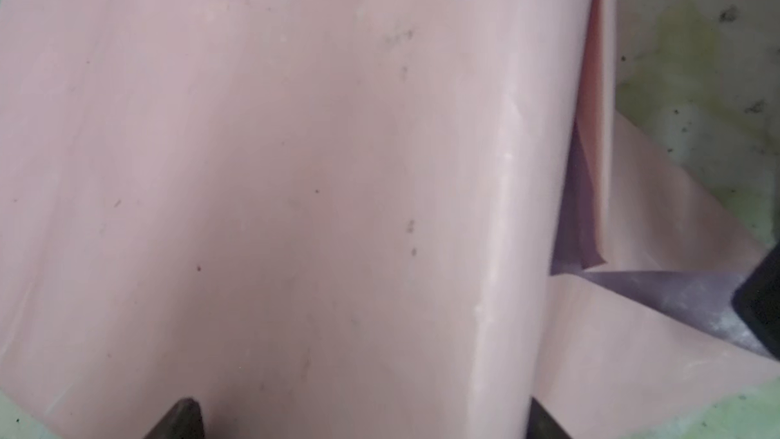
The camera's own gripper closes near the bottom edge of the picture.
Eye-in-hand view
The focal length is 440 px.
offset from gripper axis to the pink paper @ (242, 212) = left: 0.025 m, up: 0.036 m
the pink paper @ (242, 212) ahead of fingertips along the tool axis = 0.025 m
